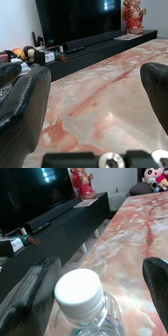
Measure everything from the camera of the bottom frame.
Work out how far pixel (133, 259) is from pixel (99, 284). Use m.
0.246 m.
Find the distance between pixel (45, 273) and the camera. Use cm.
7.2 cm.
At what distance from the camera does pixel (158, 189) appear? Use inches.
63.8 in.
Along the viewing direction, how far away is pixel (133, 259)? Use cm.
30.5 cm.
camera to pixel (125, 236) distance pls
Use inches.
15.9 in.
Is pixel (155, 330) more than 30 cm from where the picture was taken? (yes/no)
No.
